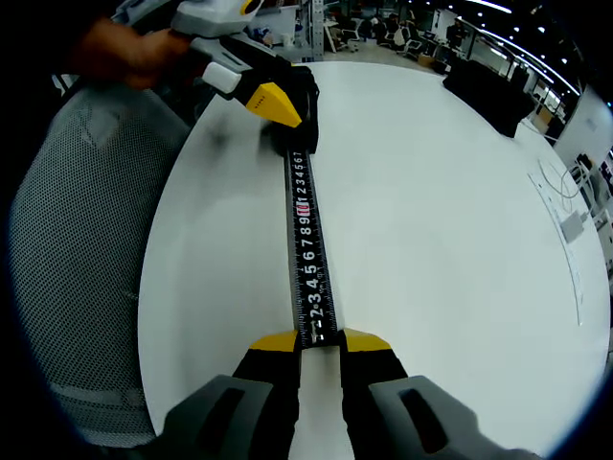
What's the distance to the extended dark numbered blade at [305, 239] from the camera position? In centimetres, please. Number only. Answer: 14.1
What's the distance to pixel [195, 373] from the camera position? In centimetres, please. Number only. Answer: 10.9
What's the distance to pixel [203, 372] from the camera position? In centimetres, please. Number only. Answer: 11.0
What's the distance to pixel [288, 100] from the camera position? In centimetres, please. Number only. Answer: 14.4
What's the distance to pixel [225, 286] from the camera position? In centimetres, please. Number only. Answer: 14.2
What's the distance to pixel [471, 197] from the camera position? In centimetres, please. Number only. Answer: 17.4
